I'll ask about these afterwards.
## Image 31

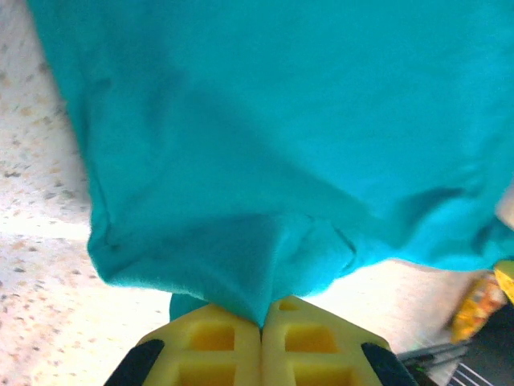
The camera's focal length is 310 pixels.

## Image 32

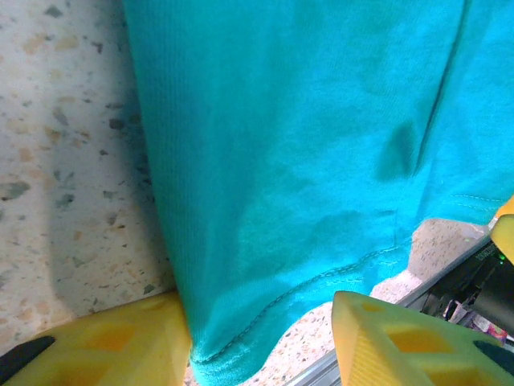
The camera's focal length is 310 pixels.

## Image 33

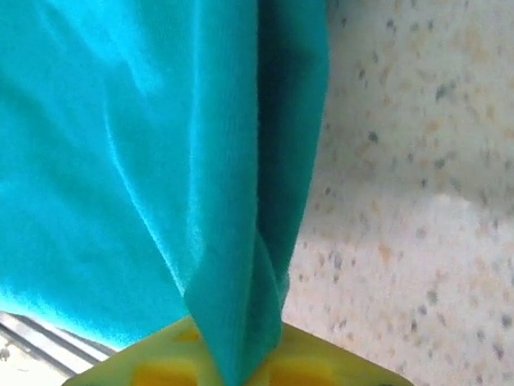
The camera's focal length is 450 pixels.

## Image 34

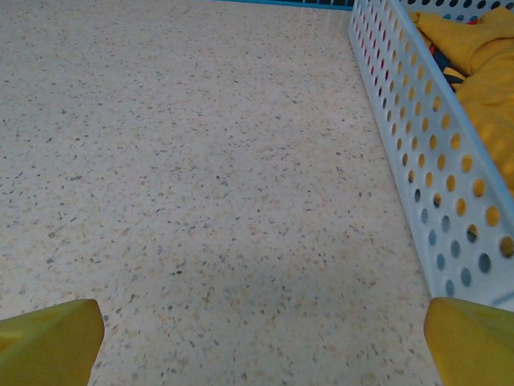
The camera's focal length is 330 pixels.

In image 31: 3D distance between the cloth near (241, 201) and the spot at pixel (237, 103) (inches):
2.3
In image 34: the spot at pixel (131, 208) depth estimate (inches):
8.2
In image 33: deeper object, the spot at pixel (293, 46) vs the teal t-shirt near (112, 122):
teal t-shirt near (112, 122)
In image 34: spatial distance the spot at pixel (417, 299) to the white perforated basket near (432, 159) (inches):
3.1
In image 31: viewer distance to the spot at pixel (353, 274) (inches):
11.9
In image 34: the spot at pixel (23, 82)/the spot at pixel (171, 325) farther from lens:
spot at pixel (23, 82)
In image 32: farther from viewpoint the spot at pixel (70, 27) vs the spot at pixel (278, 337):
spot at pixel (278, 337)
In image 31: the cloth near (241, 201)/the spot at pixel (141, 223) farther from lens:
cloth near (241, 201)
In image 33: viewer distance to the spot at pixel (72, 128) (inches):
6.3
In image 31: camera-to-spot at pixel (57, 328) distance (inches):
6.2
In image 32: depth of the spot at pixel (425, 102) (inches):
4.1
